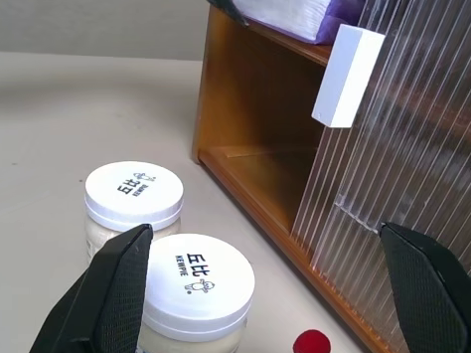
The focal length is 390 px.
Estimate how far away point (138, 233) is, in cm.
10.1
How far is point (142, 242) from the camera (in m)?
0.102
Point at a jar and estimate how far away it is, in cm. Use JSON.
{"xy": [128, 194], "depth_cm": 20.8}
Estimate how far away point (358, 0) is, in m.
0.269
